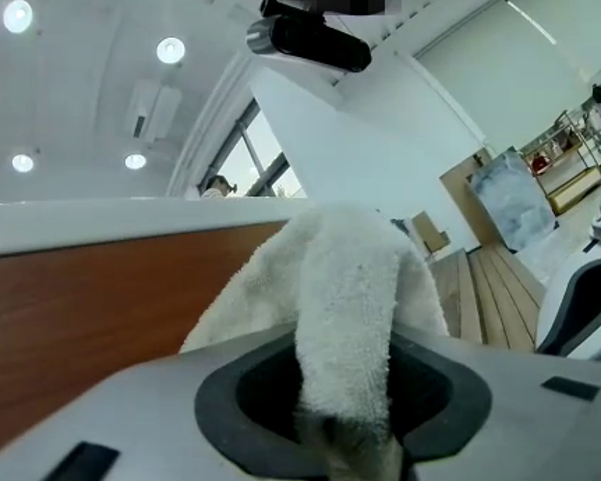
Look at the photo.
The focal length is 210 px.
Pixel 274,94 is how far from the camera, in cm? About 361.7 cm.
